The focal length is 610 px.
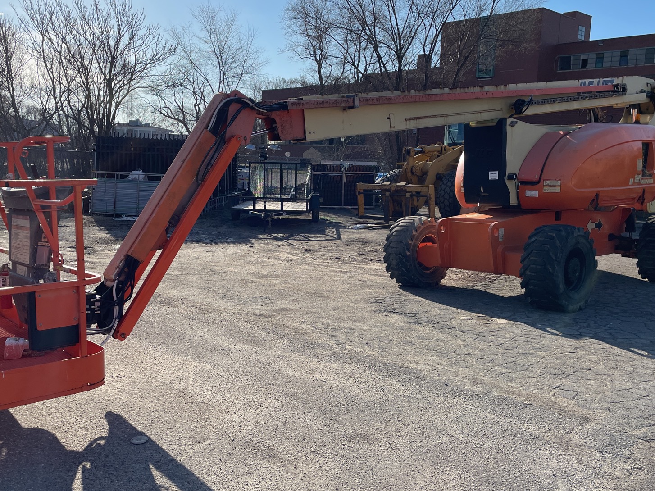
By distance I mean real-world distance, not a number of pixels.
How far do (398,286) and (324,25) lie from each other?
75.9 ft

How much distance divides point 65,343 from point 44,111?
2526 centimetres

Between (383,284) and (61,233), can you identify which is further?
(61,233)

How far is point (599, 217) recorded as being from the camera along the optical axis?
9.74 meters

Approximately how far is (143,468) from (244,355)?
228cm

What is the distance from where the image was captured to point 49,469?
3803 millimetres

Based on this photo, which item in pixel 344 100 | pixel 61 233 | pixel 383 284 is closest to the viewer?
pixel 344 100

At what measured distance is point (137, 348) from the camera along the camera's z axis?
6.18 metres

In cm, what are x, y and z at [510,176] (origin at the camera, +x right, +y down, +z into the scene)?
(253, -96, 868)

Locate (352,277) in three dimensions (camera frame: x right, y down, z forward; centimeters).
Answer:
(41, 53, 1039)

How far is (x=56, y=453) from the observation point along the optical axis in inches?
158

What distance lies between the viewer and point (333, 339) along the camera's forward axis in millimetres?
6705

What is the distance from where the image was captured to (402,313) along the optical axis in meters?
7.91

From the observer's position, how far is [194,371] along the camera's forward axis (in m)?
5.59

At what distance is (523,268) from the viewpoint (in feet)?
26.2

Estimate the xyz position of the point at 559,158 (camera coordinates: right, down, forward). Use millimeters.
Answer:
(3145, -1187, 8525)

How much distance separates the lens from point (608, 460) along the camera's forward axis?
13.8 feet

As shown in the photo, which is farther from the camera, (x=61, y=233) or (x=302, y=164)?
(x=302, y=164)

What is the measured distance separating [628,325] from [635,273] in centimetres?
410

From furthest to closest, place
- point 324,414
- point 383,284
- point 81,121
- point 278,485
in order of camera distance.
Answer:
1. point 81,121
2. point 383,284
3. point 324,414
4. point 278,485

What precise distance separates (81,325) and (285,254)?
29.0 feet

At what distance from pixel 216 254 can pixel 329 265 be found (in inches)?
97.2

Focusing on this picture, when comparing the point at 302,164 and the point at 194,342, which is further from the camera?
the point at 302,164
